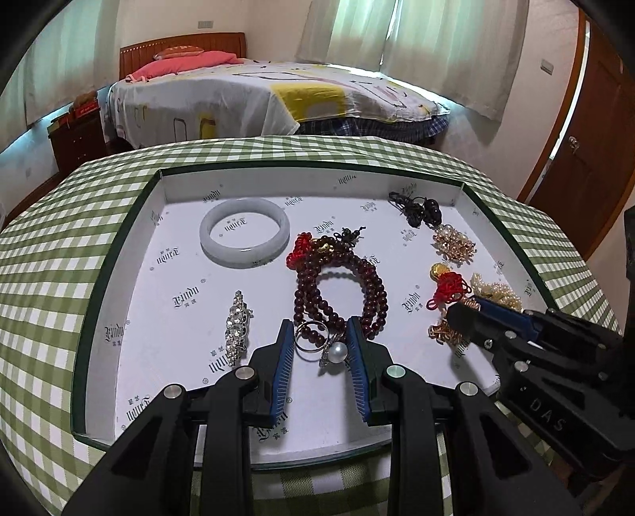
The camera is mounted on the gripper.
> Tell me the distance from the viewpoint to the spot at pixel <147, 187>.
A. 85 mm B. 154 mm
B
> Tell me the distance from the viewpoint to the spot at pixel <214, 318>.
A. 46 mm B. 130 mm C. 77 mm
B
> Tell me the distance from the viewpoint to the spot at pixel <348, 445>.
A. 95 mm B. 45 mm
A
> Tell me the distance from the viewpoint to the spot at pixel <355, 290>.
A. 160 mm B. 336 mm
A
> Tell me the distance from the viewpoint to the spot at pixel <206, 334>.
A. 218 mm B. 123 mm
B
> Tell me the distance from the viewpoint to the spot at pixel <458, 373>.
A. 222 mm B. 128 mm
B
